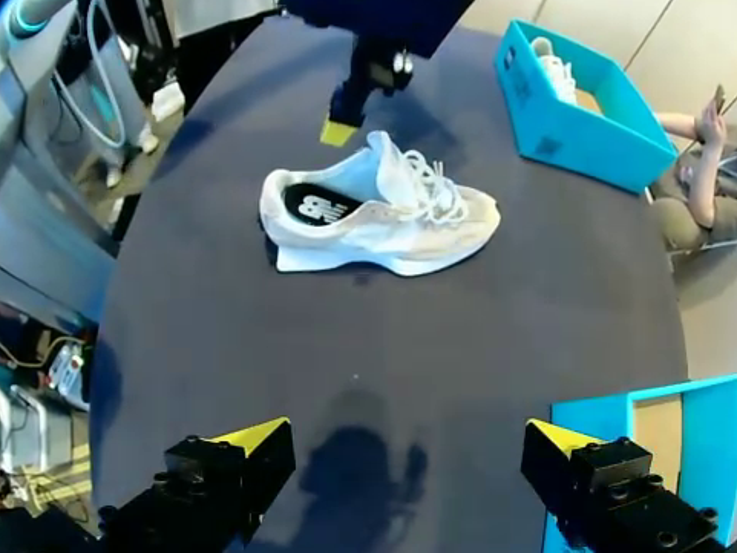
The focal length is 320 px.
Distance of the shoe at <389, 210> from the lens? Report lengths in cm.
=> ~30.8 cm
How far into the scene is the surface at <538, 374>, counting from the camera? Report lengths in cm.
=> ~34.9 cm
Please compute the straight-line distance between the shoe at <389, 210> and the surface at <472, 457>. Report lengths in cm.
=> ~28.5 cm
